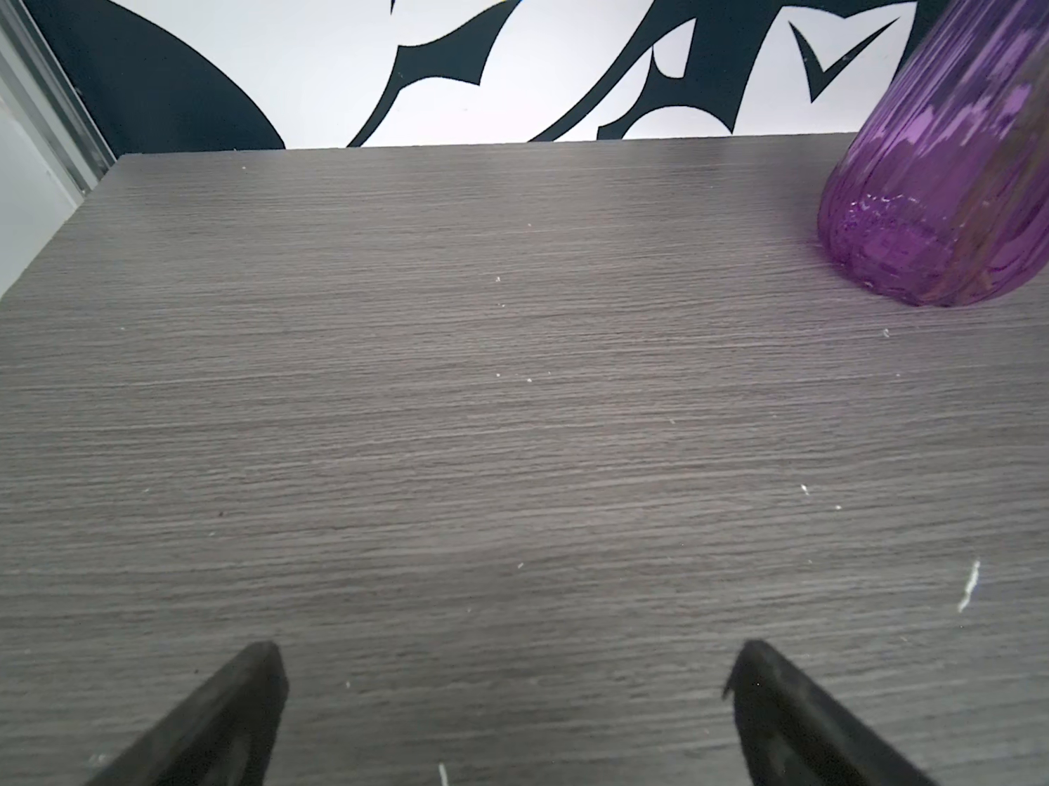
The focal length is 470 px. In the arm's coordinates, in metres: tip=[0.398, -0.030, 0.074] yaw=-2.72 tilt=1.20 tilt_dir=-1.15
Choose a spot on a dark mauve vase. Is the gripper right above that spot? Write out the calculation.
Dark mauve vase: at (1002, 130)
Spot straight below the gripper: (500, 734)
Error right in the picture ≈ 0.220 m
Error up in the picture ≈ 0.190 m
Picture right, in the arm's axes = (cos(yaw), sin(yaw)) = (cos(-2.72), sin(-2.72)) = (-0.912, -0.409)
Picture up, in the arm's axes = (-sin(yaw), cos(yaw)) = (0.409, -0.912)
Move = error right × picture right + error up × picture up = 0.220 × (-0.912, -0.409) + 0.190 × (0.409, -0.912) = (-0.123, -0.263) m
Goal = tip + move = (0.398, -0.030) + (-0.123, -0.263) = (0.275, -0.293) m
Length of the move = √((-0.123)² + (-0.263)²) = 0.290 m
Lined up (within 0.02 m)? 0.290 ≥ 0.02, so no
